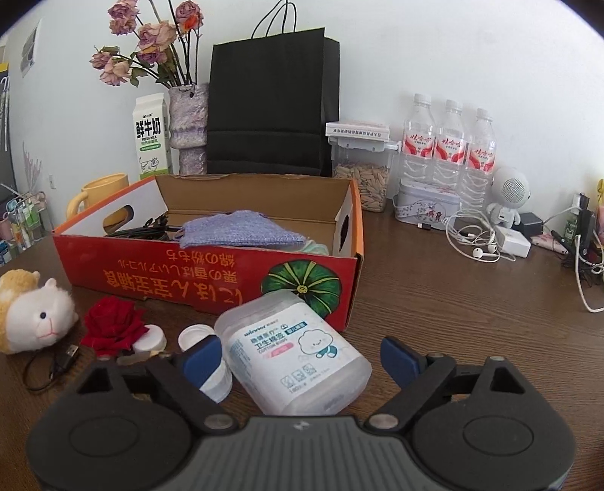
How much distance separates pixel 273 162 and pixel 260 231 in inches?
12.74

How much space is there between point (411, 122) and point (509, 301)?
361mm

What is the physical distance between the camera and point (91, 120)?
2.467ft

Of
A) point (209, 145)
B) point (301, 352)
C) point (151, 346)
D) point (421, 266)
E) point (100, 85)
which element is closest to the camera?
point (301, 352)

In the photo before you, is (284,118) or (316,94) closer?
(316,94)

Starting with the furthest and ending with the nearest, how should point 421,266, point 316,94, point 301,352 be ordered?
point 316,94, point 421,266, point 301,352

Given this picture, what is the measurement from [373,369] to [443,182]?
1.349 feet

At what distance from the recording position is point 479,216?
1.506 feet

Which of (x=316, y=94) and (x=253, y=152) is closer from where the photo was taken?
(x=316, y=94)

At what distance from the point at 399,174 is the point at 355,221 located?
30.5 cm

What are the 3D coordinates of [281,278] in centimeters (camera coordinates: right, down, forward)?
(-1.5, 0.4, 20.0)

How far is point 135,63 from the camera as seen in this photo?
44.2 centimetres

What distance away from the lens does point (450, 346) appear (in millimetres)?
210

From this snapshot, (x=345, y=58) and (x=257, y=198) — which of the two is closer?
(x=257, y=198)

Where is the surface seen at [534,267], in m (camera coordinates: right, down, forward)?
(0.370, -0.007, 0.334)

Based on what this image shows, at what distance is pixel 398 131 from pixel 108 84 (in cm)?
63.2

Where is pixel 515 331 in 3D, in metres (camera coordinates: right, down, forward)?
(0.216, 0.060, 0.221)

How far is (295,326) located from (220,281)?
0.078 meters

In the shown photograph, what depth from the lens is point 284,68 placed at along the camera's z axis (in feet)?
1.315

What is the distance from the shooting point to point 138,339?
7.27 inches

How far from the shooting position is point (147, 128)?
0.491m

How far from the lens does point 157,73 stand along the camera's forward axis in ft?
1.497

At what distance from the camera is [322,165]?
1.549 ft
